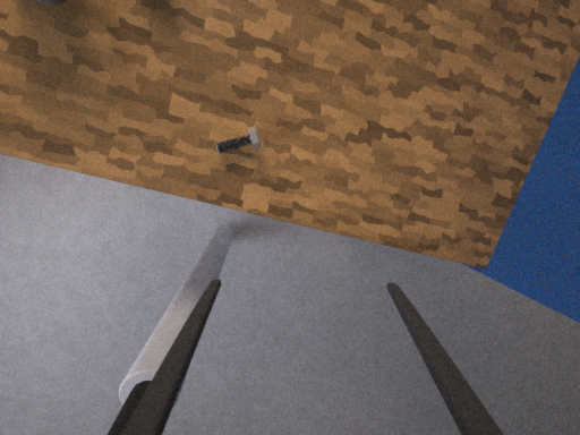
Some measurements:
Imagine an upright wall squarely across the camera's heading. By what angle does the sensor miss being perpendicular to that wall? 14°.
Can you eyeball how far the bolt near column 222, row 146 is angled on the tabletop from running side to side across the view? 16°.
